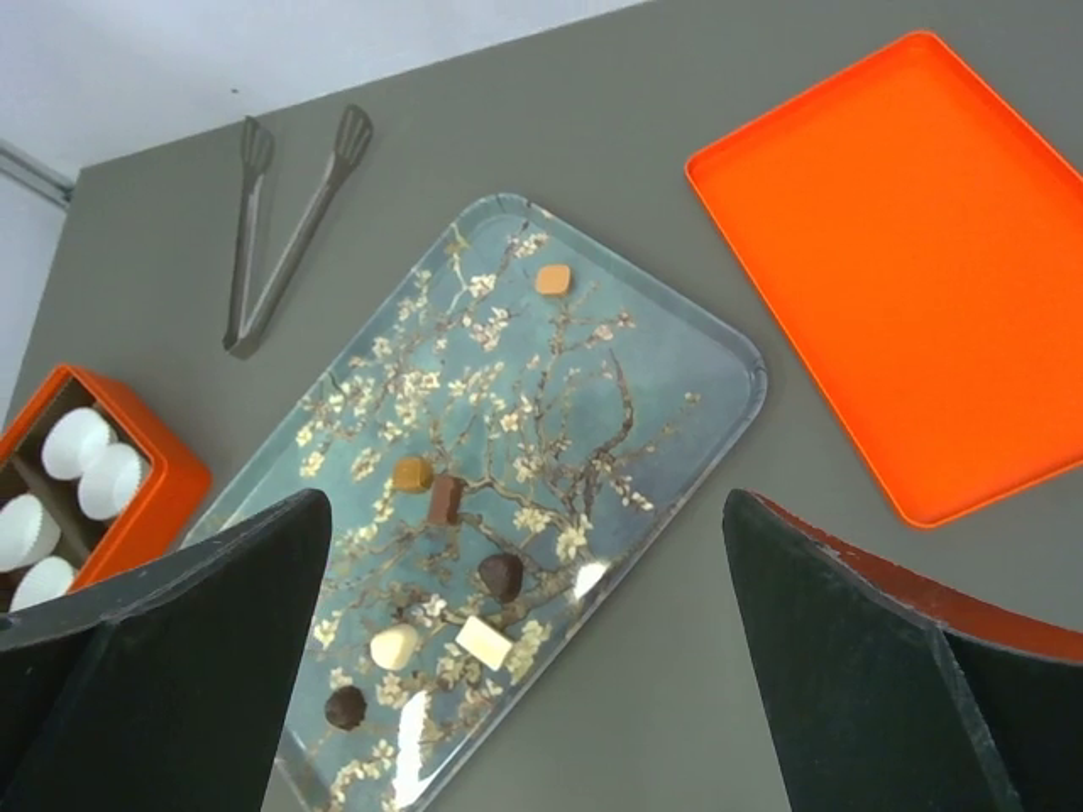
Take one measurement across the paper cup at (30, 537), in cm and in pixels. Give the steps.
True size ≈ 6.7 cm
Edges: (30, 494), (30, 564)
Size in pixels = 564 − 494 = 70 px
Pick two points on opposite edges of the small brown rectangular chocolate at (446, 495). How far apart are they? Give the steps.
True size ≈ 3.4 cm
Edges: (442, 523), (449, 476)
Size in pixels = √((449 − 442)² + (523 − 476)²) = 48 px
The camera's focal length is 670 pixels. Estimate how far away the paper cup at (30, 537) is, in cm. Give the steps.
Distance from the camera = focal length × true size ÷ size in pixels = 670 × 6.7 ÷ 70 = 64.1 cm
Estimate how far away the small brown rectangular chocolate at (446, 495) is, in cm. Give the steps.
Distance from the camera = focal length × true size ÷ size in pixels = 670 × 3.4 ÷ 48 = 47.5 cm
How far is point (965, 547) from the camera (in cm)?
38.5
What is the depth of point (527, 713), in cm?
44.1
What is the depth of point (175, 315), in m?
0.69
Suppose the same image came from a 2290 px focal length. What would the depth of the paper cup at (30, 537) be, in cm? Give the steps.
Distance from the camera = focal length × true size ÷ size in pixels = 2290 × 6.7 ÷ 70 = 219.2 cm
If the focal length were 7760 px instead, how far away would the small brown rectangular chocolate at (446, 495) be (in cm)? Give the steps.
Distance from the camera = focal length × true size ÷ size in pixels = 7760 × 3.4 ÷ 48 = 549.7 cm
